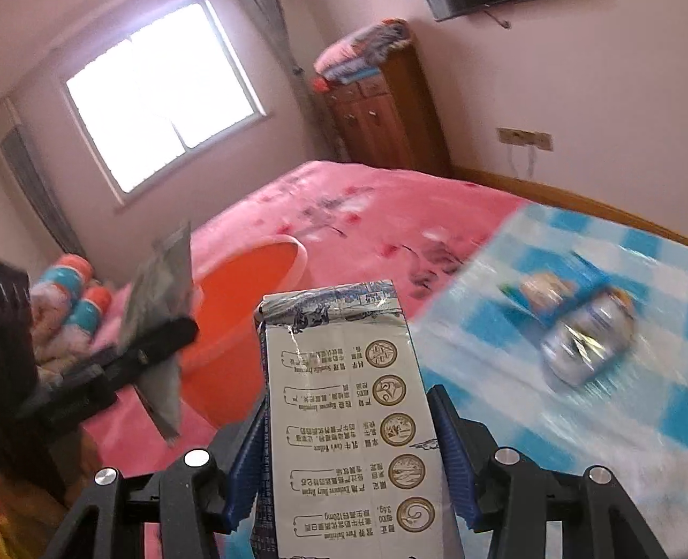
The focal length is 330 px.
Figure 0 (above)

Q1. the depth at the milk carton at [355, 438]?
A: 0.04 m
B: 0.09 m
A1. B: 0.09 m

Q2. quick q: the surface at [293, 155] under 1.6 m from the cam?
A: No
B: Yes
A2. A: No

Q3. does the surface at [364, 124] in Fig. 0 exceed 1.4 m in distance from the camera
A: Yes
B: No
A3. A: Yes

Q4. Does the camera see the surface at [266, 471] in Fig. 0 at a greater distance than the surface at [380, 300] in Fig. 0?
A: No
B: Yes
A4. A: No

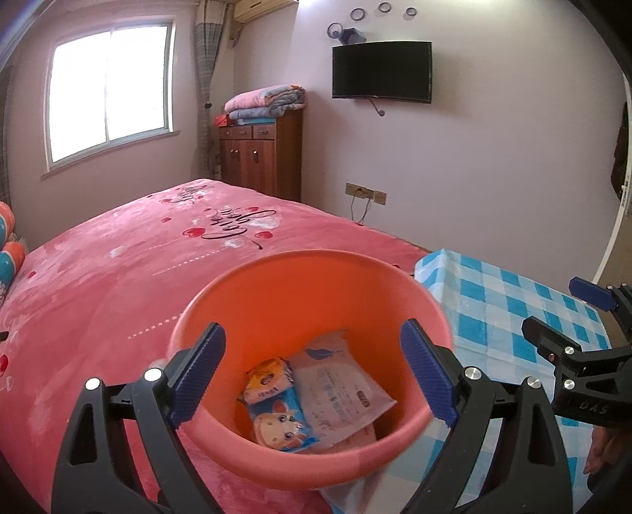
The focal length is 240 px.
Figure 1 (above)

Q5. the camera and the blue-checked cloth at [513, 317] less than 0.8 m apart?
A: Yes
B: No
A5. A: Yes

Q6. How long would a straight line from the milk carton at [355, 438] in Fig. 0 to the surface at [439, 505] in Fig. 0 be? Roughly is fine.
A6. 0.03 m

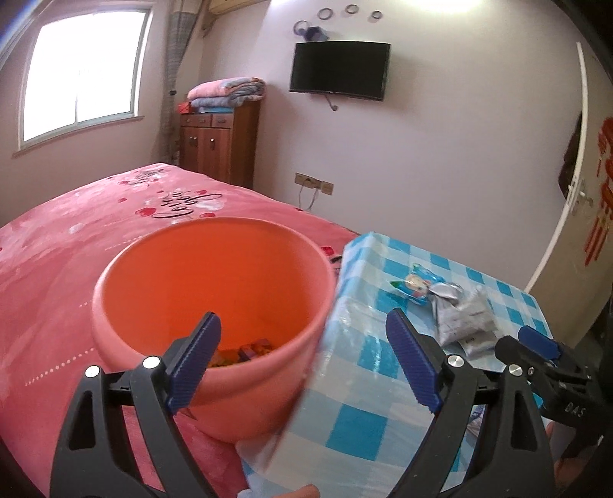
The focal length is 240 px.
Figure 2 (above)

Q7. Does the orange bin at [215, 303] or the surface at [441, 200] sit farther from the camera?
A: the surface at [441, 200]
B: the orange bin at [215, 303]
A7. A: the surface at [441, 200]

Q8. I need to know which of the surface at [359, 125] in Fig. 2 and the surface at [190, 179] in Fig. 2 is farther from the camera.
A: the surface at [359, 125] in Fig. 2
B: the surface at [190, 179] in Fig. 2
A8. A: the surface at [359, 125] in Fig. 2

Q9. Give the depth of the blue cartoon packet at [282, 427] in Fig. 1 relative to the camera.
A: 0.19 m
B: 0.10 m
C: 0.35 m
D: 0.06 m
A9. A: 0.19 m

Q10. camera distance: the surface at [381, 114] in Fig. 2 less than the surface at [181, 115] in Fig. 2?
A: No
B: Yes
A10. B: Yes

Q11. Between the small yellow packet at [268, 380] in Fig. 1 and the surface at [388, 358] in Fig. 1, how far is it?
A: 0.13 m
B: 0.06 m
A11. A: 0.13 m

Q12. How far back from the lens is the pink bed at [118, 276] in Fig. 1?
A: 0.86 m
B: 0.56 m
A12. B: 0.56 m

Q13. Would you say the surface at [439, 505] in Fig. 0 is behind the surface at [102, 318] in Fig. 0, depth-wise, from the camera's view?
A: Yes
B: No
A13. B: No

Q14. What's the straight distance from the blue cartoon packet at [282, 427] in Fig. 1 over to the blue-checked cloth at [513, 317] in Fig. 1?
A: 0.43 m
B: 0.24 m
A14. A: 0.43 m

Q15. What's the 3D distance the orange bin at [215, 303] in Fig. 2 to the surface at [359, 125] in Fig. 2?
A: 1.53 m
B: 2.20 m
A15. A: 1.53 m

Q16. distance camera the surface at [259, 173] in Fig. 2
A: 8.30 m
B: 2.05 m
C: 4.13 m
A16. B: 2.05 m

